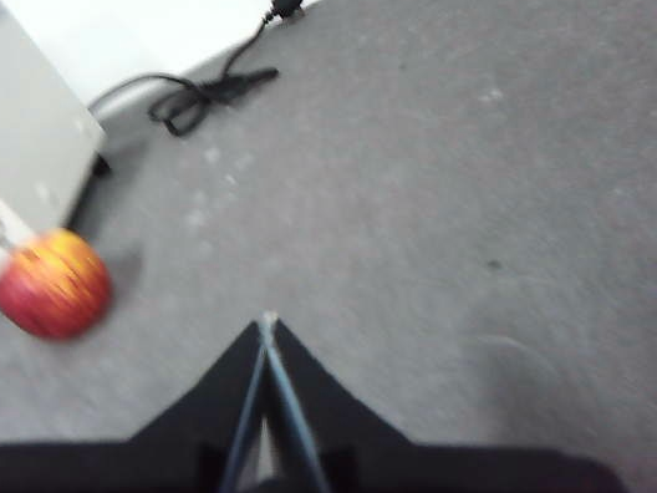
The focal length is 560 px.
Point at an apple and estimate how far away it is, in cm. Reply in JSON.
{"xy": [52, 289], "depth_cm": 37.7}
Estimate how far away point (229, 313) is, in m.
0.343
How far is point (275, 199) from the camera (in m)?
0.412
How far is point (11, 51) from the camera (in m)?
0.519
